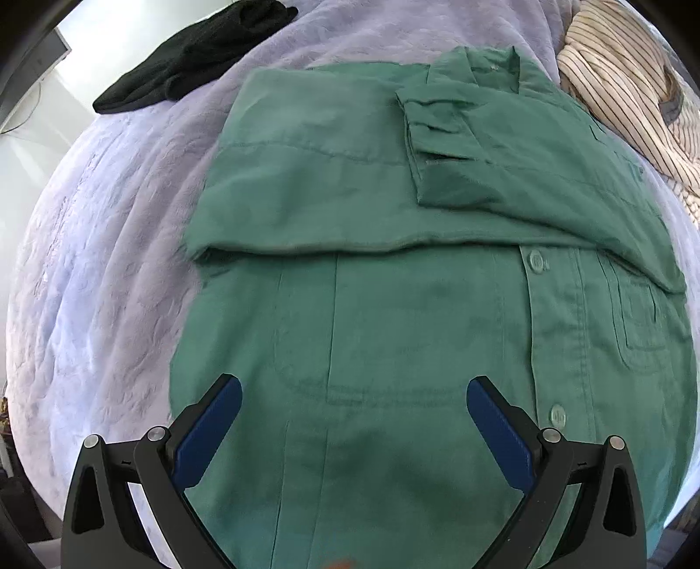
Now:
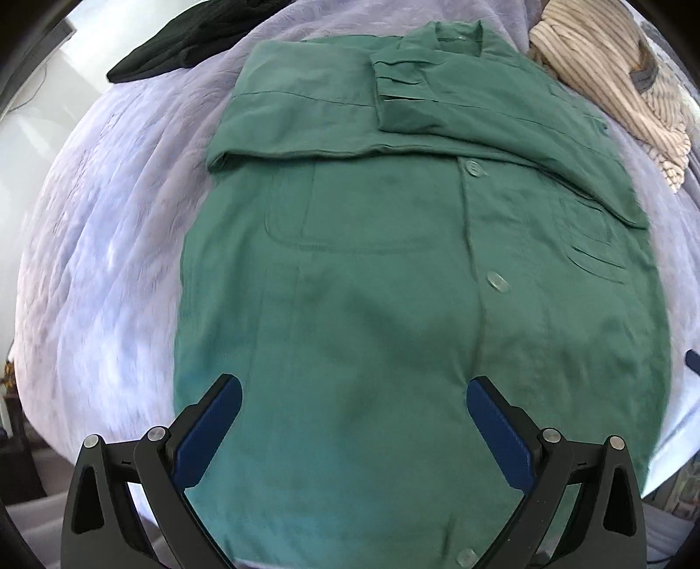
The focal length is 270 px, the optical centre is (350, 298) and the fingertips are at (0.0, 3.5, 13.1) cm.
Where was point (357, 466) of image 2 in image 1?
out of view
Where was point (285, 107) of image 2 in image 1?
[289, 167]
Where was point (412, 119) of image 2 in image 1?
[462, 191]
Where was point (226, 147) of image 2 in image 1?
[209, 238]
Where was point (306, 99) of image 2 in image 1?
[316, 154]
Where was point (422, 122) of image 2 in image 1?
[475, 195]
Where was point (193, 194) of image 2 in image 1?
[175, 291]
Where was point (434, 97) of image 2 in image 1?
[485, 156]
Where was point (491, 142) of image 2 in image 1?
[554, 221]
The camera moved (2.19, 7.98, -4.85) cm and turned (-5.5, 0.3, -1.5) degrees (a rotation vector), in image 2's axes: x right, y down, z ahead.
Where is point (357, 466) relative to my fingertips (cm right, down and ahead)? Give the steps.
In image 1: out of view, so can't triangulate
Depth ~ 15.3 cm
Right of the camera ~ 0.5 cm
Down from the camera ~ 11.0 cm
Offset = (right, down, depth) - fingertips = (0.5, 11.0, 15.3) - (0.0, 3.5, 13.1) = (0.5, 7.5, 2.2) cm
If I closed now, would that point be between the fingertips? no
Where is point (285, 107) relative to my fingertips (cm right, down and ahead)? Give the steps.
In image 1: (289, 167)
Lens distortion: too large to triangulate
Depth ~ 21.4 cm
Right of the camera ~ -6.4 cm
Down from the camera ~ -19.0 cm
Offset = (right, down, depth) - fingertips = (-6.4, -19.0, 21.4) - (0.0, 3.5, 13.1) = (-6.4, -22.5, 8.3) cm
If I closed now, would that point be between the fingertips? no
